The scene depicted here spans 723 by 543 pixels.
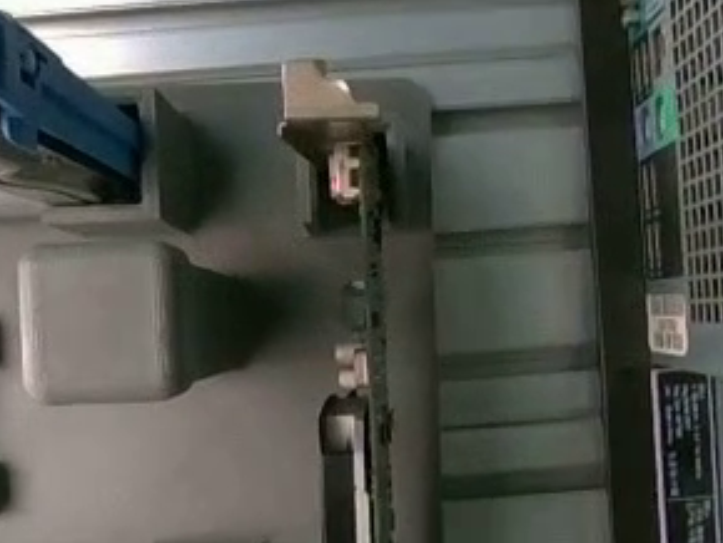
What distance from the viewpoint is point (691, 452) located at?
30.0cm

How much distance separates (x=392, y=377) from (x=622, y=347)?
0.240 feet

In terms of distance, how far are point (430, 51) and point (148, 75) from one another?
92 mm

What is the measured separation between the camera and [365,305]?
0.806 ft

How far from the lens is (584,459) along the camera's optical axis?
31.7cm

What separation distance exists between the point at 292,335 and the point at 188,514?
0.067 meters

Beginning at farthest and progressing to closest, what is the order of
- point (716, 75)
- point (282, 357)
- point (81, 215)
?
point (282, 357) → point (81, 215) → point (716, 75)

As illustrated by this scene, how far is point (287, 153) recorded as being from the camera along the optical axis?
32.1 centimetres

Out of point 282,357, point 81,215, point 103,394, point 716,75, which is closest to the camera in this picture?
point 103,394

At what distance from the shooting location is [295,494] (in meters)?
0.315

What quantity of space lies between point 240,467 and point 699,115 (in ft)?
0.574

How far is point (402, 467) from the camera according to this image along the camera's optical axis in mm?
315

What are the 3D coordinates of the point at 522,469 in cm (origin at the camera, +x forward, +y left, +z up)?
(31.8, -5.3, -6.5)

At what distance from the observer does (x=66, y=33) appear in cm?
33.0

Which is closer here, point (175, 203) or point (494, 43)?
point (175, 203)

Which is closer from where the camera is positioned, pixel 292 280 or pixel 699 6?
pixel 699 6

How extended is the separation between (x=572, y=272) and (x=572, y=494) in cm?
7.3

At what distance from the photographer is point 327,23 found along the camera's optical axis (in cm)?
32.7

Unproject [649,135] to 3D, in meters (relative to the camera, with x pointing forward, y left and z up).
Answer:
(0.291, -0.085, 0.040)

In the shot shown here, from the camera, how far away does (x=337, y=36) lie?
326 mm

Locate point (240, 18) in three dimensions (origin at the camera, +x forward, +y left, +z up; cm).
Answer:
(32.8, 3.9, 8.1)

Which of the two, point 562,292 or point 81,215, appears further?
point 562,292

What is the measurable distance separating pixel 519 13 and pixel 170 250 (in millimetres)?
184
